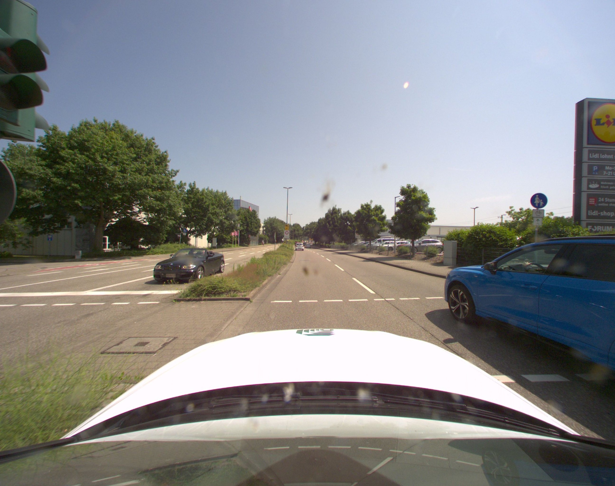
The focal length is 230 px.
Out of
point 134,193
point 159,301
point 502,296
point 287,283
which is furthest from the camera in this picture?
point 134,193

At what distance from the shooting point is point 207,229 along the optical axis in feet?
158

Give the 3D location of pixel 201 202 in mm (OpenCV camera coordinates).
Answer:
(-18515, -6583, 38687)

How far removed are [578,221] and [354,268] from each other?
10.3 metres

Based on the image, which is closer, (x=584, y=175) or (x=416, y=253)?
(x=584, y=175)

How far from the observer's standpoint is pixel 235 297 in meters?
6.07

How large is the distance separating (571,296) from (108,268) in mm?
20281

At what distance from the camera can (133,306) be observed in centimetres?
582

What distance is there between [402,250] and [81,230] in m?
43.2

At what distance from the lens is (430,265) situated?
13.4 meters

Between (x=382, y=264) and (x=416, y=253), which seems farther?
(x=416, y=253)

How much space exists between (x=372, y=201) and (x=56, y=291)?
103 ft

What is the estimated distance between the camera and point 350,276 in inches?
421

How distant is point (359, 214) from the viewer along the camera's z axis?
33.2 m

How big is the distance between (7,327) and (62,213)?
28809 mm

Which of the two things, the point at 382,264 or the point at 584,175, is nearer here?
the point at 584,175

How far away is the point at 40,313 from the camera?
5205 millimetres

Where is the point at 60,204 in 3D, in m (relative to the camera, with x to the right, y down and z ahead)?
(-28.23, -4.11, 25.81)

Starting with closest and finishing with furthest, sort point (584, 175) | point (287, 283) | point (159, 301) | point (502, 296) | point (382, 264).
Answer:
point (502, 296) < point (159, 301) < point (287, 283) < point (584, 175) < point (382, 264)

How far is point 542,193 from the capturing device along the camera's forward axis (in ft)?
28.9

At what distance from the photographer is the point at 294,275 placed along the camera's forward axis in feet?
35.8

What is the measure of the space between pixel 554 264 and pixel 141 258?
3354cm

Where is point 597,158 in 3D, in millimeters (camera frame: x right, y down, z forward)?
(12467, -3591, 10056)
